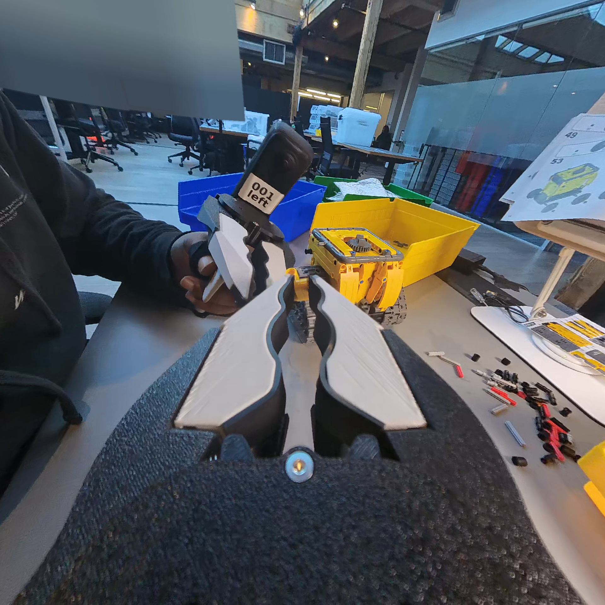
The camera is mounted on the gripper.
Seen from the camera, the spot at (280, 336) lies at a depth of 4.1 in.
Going straight from the spot at (535, 246) to the spot at (79, 325) covers 179.9 in.
The z-distance from the camera to the spot at (112, 175) is 132.6 in.
The spot at (535, 246) has a depth from the camera of 131.4 in.
